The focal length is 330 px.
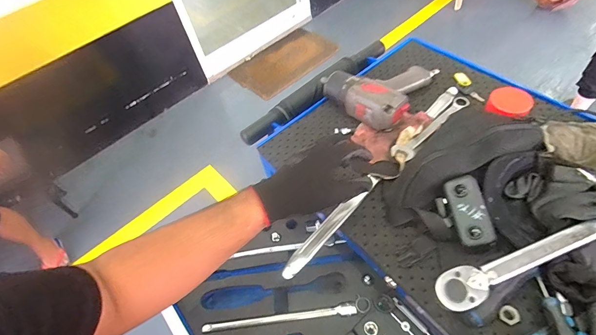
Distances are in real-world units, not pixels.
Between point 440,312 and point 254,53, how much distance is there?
2375 mm

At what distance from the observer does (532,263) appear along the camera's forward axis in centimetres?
40.4

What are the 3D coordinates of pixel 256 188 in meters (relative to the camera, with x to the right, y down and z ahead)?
(-0.052, 0.026, 0.423)

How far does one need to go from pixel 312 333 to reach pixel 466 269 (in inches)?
9.91

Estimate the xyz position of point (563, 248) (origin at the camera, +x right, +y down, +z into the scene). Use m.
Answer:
(0.328, 0.099, 0.408)

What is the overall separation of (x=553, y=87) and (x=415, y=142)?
82.55 inches

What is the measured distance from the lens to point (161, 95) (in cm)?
211.7

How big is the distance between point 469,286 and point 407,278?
90mm

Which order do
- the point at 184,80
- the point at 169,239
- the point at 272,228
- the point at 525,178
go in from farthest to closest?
the point at 184,80, the point at 272,228, the point at 525,178, the point at 169,239

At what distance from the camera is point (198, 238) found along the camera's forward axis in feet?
1.27

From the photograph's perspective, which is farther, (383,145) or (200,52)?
(200,52)

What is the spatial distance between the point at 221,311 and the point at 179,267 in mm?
216

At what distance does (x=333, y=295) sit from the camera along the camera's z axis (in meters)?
0.55

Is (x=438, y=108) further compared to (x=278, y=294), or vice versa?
(x=438, y=108)

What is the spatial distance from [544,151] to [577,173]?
0.178 feet

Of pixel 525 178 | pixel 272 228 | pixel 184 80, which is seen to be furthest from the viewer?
pixel 184 80

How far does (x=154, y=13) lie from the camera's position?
1.83 meters

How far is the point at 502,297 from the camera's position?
40.6cm

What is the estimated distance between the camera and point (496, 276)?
15.62 inches

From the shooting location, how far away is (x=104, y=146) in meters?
2.06

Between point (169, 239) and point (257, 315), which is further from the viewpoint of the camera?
point (257, 315)

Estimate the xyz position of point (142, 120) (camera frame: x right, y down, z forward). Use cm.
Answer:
(-99.2, -30.0, 213.2)

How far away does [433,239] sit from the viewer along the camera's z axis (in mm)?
486
